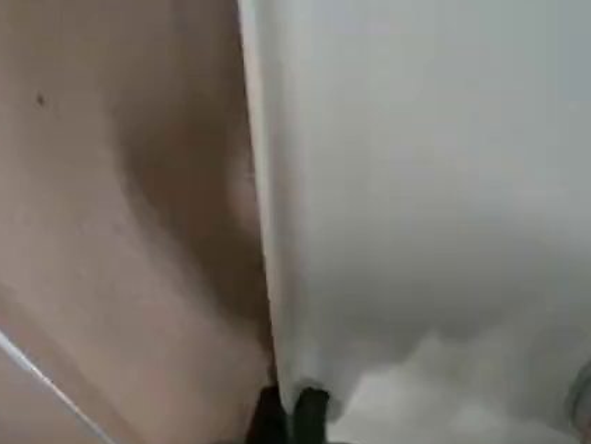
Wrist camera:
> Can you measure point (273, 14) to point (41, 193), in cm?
7.2
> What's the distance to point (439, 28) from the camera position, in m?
0.109
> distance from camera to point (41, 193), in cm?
13.6
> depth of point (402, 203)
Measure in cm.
12.7
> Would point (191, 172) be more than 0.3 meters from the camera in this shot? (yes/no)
No
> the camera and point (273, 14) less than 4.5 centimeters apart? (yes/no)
No
